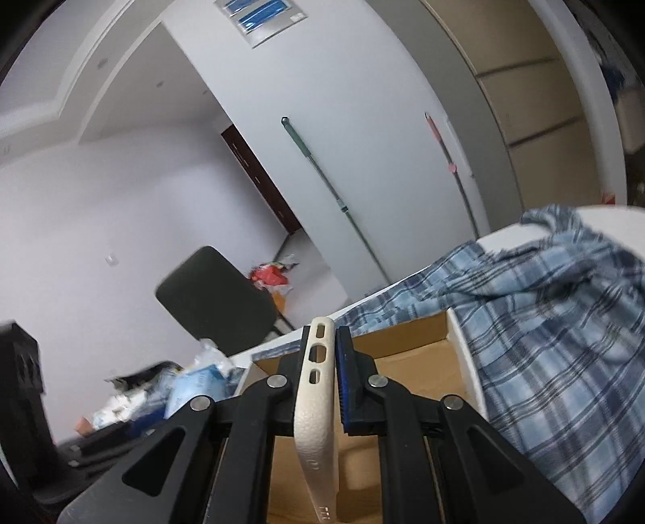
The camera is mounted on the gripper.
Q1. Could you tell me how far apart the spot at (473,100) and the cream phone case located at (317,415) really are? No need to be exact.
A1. The distance is about 1.0 meters.

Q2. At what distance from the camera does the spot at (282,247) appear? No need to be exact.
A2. 3.9 meters, roughly.

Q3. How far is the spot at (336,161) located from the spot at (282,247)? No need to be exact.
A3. The distance is about 2.9 meters.

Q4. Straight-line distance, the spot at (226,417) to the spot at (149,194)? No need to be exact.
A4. Around 2.5 meters, point to point.

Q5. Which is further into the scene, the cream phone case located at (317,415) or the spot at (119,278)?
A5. The more distant is the spot at (119,278).

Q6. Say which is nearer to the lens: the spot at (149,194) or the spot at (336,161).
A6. The spot at (336,161) is closer.

